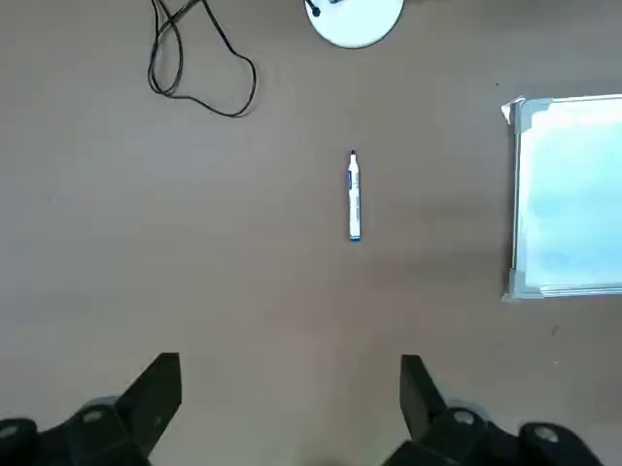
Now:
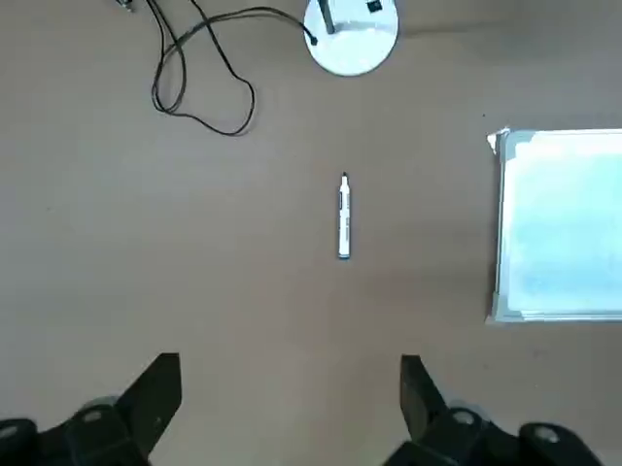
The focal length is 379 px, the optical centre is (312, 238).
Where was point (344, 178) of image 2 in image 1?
[353, 156]
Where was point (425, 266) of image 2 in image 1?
[438, 245]
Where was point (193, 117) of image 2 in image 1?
[193, 99]
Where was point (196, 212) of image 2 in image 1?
[201, 198]
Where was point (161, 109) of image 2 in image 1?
[159, 91]
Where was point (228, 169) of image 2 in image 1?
[232, 152]
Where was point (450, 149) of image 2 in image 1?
[462, 122]
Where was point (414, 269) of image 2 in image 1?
[427, 248]
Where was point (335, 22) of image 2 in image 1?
out of view
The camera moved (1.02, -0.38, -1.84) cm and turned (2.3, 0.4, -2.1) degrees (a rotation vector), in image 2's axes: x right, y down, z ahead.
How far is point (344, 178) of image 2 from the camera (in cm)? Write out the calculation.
In image 1: (353, 156)
Lens distortion: small
Corrected for the turn = (353, 156) rotated by (-2.3, -0.4, 2.1) degrees = (353, 173)
Shift in x = 353 - 344 = 9 px, too small to triangulate
Depth: about 58.9 cm
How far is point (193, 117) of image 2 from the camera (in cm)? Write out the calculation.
In image 1: (193, 99)
Lens distortion: small
Corrected for the turn = (193, 99) rotated by (-2.3, -0.4, 2.1) degrees = (197, 112)
Shift in y = 112 - 117 = -5 px, too small to triangulate
Depth: about 59.2 cm
